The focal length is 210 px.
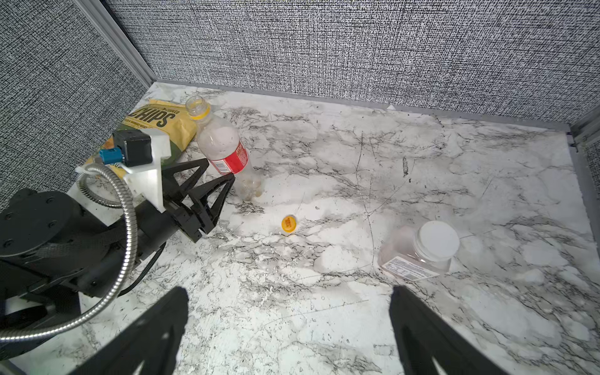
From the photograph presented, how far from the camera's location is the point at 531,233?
0.357 m

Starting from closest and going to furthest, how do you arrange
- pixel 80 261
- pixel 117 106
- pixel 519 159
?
pixel 80 261
pixel 519 159
pixel 117 106

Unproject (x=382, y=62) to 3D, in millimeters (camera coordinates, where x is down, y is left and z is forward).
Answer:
(-255, -208, 480)

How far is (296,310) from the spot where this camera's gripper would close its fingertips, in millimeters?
304

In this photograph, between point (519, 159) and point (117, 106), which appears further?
point (117, 106)

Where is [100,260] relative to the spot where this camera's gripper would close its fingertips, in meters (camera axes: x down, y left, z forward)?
(0.023, 0.194, 0.116)

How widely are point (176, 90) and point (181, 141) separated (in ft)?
0.836

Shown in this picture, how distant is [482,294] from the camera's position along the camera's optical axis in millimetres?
330

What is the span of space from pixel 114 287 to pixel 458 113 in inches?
26.72

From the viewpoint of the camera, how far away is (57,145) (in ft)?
1.901

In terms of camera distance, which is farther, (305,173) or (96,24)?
(96,24)

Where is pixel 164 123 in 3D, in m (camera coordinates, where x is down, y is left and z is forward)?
(-0.135, 0.316, 0.520)

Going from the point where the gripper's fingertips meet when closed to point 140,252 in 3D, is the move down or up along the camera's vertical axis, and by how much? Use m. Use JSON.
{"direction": "down", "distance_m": 0.027}

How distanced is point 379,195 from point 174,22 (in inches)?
27.12

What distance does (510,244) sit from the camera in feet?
1.163

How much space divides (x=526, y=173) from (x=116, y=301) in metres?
0.826

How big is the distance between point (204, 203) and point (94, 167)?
0.115 m

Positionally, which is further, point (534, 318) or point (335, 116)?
point (335, 116)

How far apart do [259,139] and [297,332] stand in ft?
1.298

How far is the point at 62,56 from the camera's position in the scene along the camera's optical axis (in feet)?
1.820

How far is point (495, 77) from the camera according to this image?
0.431 metres

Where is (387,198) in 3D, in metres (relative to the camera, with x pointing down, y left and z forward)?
(0.031, -0.190, 0.421)

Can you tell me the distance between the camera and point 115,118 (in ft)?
2.309

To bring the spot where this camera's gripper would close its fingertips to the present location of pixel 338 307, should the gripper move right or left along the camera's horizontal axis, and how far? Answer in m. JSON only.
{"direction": "right", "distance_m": 0.078}

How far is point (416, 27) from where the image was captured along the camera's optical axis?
41.1 cm

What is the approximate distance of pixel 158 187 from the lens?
24.8cm

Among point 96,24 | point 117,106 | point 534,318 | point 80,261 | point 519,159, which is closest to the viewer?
point 80,261
